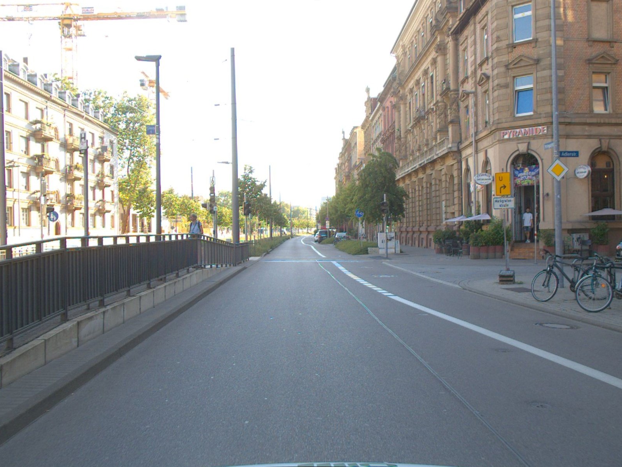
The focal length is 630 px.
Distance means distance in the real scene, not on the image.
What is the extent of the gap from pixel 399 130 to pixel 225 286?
4968cm

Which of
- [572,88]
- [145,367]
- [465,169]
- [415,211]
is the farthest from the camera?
[415,211]

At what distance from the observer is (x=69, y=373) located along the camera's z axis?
6.17 metres

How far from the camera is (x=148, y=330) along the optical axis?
353 inches

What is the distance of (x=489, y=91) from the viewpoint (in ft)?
110

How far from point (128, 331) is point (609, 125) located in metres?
28.5

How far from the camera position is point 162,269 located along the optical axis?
12.9m

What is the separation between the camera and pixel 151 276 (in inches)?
465

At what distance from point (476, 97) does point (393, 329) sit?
93.7ft

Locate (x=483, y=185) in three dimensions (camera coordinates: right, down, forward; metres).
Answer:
(9.59, -2.54, 34.78)

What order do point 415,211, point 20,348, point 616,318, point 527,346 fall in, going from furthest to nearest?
1. point 415,211
2. point 616,318
3. point 527,346
4. point 20,348

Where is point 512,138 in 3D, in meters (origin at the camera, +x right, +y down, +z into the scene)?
(10.03, -4.49, 31.07)

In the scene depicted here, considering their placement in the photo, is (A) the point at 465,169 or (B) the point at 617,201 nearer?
(B) the point at 617,201

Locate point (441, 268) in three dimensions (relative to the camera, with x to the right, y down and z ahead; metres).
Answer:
(5.04, 1.27, 24.19)

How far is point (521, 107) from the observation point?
31.4 m

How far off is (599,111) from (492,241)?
7.98m

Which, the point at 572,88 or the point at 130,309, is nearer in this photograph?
the point at 130,309

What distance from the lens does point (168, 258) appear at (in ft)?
44.4

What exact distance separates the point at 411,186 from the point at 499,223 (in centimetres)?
2431

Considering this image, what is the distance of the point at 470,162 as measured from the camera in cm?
3744

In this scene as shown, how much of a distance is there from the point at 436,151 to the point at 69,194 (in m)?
42.7

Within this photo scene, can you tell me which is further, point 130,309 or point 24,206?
point 24,206

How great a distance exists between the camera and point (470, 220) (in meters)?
35.1
